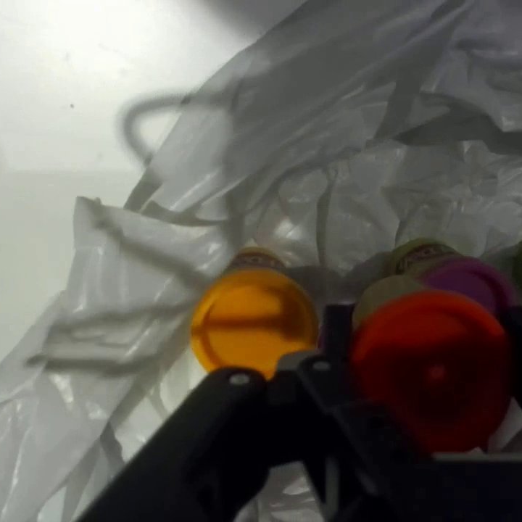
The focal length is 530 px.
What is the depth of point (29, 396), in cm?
18.4
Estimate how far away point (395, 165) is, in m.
0.250
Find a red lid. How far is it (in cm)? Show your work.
Location: (431, 343)
Endpoints: (378, 309), (501, 421)
Size in pixels = √((501 − 378)² + (421 − 309)²) = 166 px
True size ≈ 4.9 cm
Distance from the camera = focal length × true size ÷ size in pixels = 530 × 4.9 ÷ 166 = 15.6 cm
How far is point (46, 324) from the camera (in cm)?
20.8
